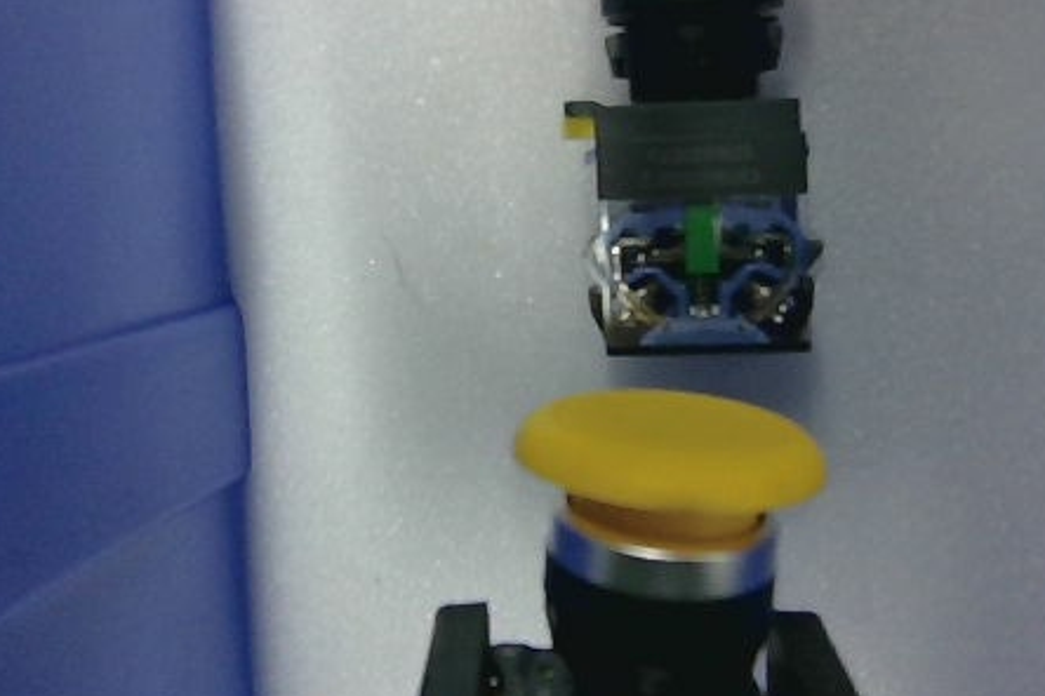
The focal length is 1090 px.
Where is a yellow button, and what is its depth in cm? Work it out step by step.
Position in the image: (660, 452)
Edges: (516, 439), (823, 463)
Size in the image = √((823 − 516)² + (463 − 439)²) = 308 px
Actual size ≈ 4.2 cm
Distance = focal length × actual size ÷ size in the image = 1090 × 4.2 ÷ 308 = 14.9 cm
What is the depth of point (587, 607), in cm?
13.9
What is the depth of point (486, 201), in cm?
20.3
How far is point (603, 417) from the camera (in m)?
0.155
